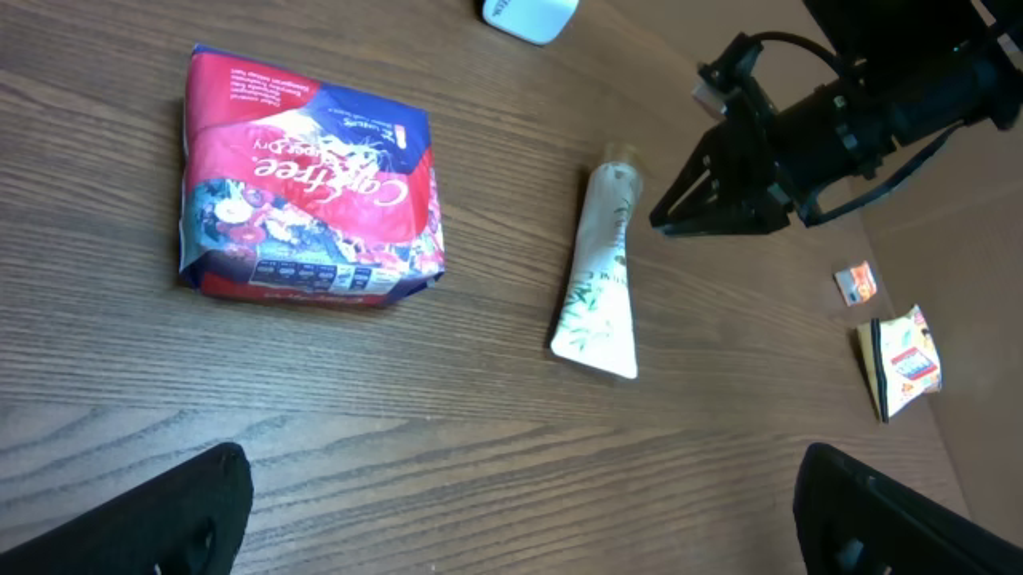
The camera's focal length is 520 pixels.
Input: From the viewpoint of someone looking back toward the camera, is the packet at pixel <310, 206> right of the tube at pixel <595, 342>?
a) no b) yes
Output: b
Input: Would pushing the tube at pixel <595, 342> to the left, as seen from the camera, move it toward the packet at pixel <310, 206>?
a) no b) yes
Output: b
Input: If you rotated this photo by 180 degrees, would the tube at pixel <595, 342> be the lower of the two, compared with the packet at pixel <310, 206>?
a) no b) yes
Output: a
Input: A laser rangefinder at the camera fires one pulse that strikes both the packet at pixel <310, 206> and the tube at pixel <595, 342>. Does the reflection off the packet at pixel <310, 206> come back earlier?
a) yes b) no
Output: a
